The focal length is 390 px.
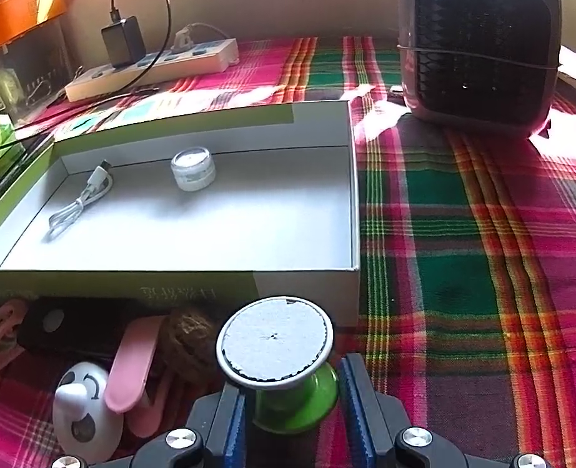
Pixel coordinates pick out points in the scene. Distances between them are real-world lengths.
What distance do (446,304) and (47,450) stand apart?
7.42 inches

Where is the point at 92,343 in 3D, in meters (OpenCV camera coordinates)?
(-0.080, 0.043, 0.138)

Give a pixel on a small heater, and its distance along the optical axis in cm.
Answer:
[481,43], 20.9 cm

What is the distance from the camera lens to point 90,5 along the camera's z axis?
534 mm

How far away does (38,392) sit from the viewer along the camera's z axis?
14.6 centimetres

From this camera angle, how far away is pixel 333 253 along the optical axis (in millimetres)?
184

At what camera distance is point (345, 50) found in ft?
1.46

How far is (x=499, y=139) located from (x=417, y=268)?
6.05 inches

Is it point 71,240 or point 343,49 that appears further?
point 343,49

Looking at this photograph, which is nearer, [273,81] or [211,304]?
[211,304]

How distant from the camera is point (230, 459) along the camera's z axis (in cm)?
7.0

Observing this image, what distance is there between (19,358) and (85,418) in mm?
83

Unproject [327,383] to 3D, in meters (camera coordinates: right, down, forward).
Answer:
(0.013, 0.050, 0.122)

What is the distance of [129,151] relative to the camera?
0.27m

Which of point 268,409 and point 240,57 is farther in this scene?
point 240,57

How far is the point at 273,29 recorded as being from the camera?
53.7cm

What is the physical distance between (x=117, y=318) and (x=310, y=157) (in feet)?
0.52

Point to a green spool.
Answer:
(290, 399)

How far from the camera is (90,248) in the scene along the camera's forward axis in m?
0.21
